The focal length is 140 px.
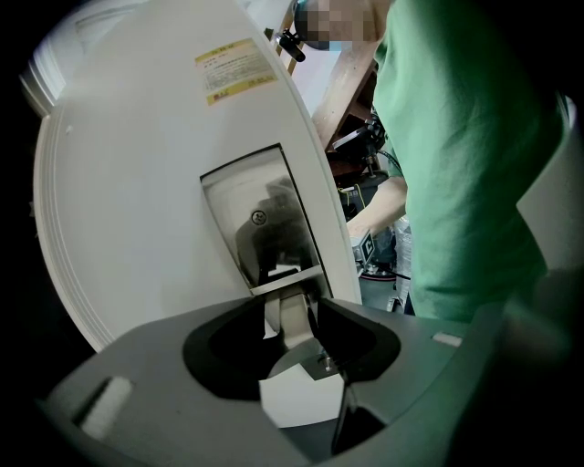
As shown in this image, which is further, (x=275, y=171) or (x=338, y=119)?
(x=338, y=119)

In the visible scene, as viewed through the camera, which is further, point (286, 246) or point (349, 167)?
point (349, 167)

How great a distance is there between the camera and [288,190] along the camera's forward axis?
88mm

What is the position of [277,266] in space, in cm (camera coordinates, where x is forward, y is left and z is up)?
(9.3, 0.9, -2.5)

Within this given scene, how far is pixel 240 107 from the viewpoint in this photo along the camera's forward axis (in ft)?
0.250

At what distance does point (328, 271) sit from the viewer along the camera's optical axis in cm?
9.8

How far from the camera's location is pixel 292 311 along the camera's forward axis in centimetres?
8.8

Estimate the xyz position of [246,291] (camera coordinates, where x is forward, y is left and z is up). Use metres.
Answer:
(0.093, 0.032, -0.044)

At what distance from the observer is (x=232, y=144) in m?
0.079

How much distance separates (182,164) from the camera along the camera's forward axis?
0.076 m

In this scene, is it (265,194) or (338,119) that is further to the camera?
(338,119)

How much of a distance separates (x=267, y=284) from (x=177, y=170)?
10.3cm

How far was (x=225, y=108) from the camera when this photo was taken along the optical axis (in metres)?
0.075

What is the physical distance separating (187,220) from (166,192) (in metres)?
0.026

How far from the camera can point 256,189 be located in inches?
3.38

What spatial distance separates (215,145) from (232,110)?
3.0 centimetres

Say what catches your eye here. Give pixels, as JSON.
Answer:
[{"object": "yellow label", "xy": [236, 70]}]

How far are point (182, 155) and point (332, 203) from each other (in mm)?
112
